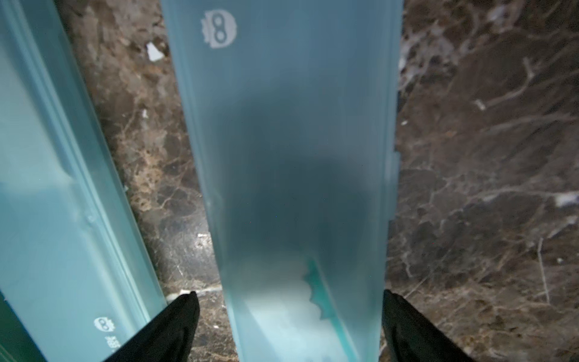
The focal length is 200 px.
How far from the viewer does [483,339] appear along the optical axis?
0.115 m

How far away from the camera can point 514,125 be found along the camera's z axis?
8.1 cm

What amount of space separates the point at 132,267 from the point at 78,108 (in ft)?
0.253

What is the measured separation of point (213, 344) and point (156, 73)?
152 mm

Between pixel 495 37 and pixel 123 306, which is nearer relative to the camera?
pixel 495 37

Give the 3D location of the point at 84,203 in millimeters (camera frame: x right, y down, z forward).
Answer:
(-98, 9, 99)

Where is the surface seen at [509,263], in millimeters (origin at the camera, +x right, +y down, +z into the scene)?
(110, 36, 100)

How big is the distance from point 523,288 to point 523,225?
0.035 meters

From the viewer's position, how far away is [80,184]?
0.311 feet

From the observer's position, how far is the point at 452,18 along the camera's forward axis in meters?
0.073

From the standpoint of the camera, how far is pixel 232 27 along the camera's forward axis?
0.077m

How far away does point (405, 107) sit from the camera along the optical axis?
0.083m

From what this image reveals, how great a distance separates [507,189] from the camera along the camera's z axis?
3.51 inches

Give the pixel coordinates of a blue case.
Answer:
(282, 125)

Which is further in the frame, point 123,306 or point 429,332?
point 123,306

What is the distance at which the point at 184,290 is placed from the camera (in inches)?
4.84

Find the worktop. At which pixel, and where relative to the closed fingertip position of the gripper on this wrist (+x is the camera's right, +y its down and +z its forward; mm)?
[470,187], offset (81, -49, -5)

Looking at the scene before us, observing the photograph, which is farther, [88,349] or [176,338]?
[88,349]

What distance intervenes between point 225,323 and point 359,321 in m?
0.081
